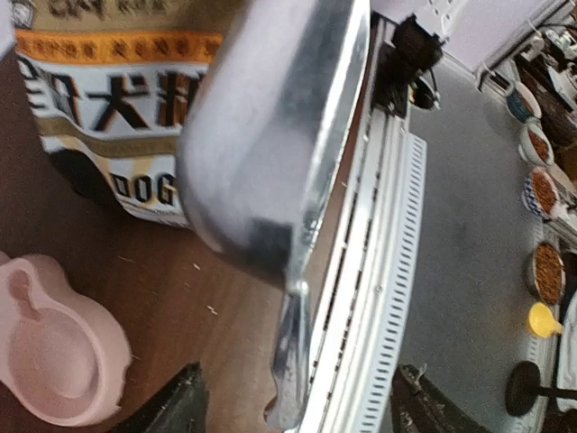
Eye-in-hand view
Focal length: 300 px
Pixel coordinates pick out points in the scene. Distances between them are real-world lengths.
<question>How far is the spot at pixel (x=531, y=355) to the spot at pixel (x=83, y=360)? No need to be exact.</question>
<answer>It's about 74 centimeters.</answer>
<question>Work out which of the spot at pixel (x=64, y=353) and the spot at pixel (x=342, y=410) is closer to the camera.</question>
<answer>The spot at pixel (x=64, y=353) is nearer.</answer>
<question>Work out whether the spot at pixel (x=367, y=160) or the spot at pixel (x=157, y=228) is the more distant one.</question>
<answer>The more distant is the spot at pixel (x=367, y=160).</answer>
